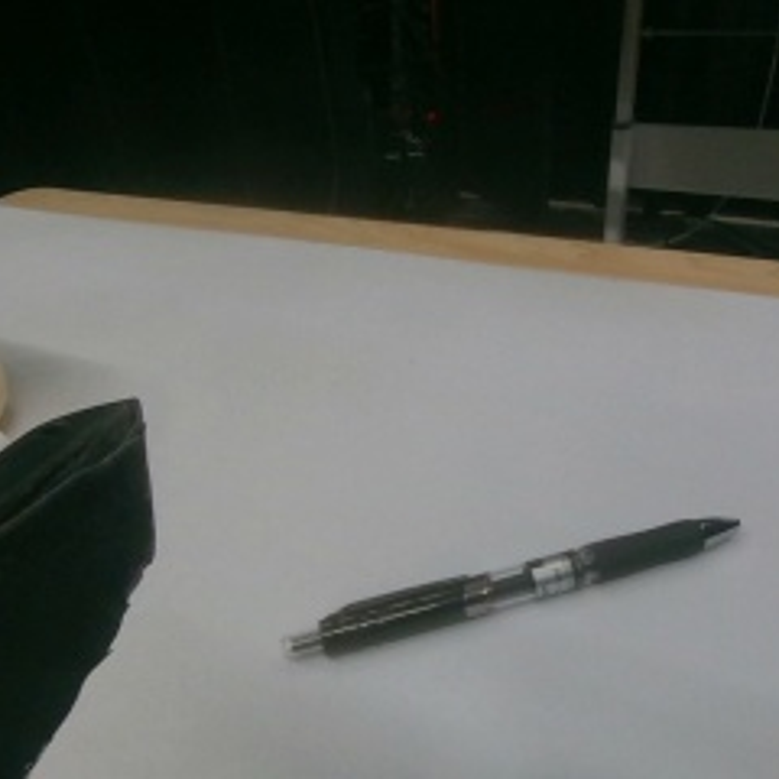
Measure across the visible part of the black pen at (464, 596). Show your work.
Physical span ~ 14.7 cm
Edges: (286, 645), (737, 522)
Apparent span = sqrt((737 - 286)**2 + (645 - 522)**2) = 467 px
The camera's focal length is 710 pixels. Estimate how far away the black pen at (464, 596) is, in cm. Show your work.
Depth = focal length * physical span / apparent span = 710 * 14.7 / 467 = 22.3 cm
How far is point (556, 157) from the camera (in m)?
1.829
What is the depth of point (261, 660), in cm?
20.6
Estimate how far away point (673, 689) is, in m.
0.190
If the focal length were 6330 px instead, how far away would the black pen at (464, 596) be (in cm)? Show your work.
Depth = focal length * physical span / apparent span = 6330 * 14.7 / 467 = 199.3 cm
